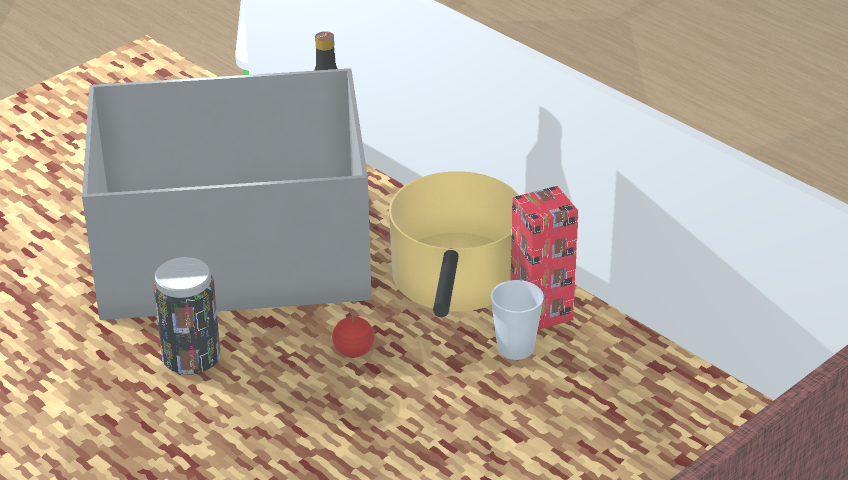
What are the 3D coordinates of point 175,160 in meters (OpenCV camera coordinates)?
(-0.390, -0.125, 2.950)

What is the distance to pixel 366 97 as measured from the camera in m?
3.413

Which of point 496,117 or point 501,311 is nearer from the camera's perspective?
point 501,311

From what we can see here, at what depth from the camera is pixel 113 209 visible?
263.8 centimetres

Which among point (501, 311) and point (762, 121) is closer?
point (501, 311)

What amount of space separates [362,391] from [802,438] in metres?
0.819

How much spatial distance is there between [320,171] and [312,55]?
54.4 centimetres

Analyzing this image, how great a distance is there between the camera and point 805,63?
4.944 metres

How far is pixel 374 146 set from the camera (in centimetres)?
346.1

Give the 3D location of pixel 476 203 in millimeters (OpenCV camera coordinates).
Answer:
(80, -56, 2873)

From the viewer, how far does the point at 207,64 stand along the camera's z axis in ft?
16.294

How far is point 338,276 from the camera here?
9.025 feet

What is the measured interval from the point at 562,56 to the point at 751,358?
84.51 inches

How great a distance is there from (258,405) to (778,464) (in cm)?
88.6

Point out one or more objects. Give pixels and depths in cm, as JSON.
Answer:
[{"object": "cup", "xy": [516, 317], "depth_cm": 261.1}, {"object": "box", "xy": [546, 250], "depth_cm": 264.2}]

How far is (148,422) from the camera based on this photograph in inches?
101.15

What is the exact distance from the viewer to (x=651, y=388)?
2.617 metres

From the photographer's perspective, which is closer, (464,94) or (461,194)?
(461,194)
